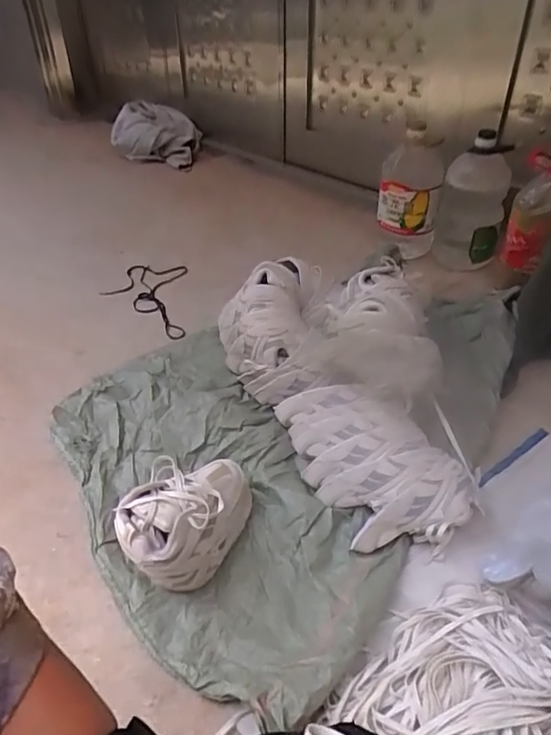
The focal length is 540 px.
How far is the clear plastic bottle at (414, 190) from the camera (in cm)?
146.1
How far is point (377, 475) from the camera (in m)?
0.845
